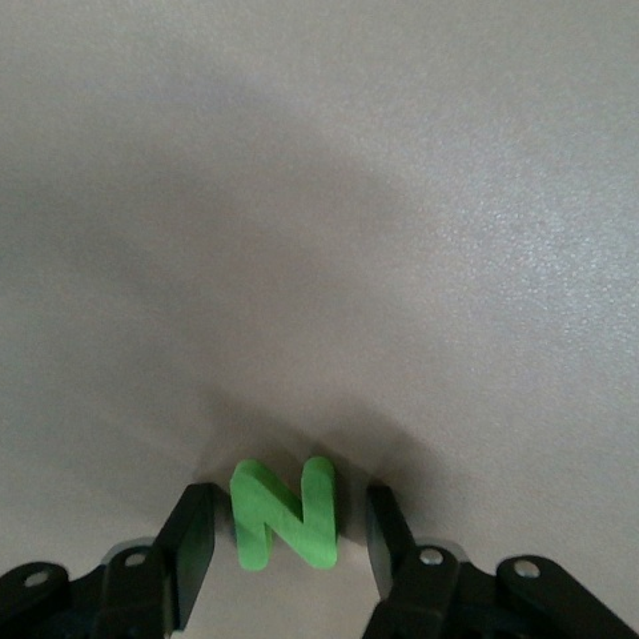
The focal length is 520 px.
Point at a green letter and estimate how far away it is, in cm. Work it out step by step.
Position in the image: (268, 506)
Endpoints: (233, 516), (334, 512)
Size in pixels = sqrt((334 - 233)**2 + (516 - 512)**2) = 101 px
Actual size ~ 2.9 cm
Depth = focal length * actual size / size in pixels = 520 * 2.9 / 101 = 14.9 cm
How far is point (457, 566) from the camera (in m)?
0.112
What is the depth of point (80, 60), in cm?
13.1
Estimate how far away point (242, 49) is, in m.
0.129
